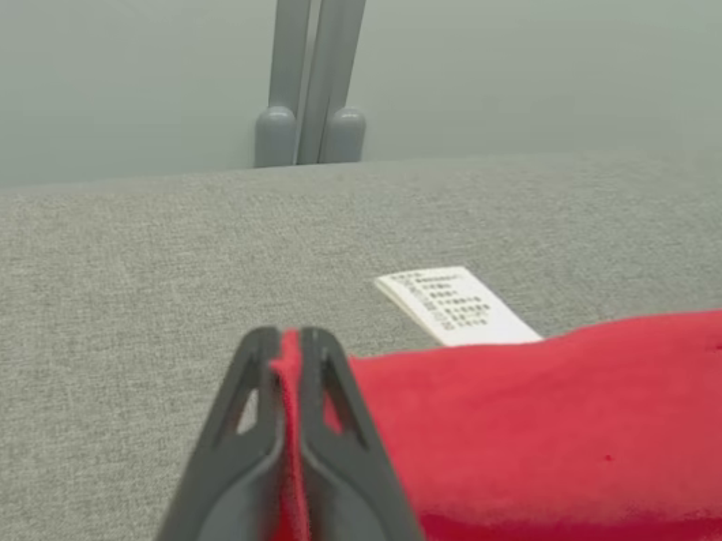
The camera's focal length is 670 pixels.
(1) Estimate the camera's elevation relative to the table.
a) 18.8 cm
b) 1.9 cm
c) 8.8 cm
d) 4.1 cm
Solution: a)
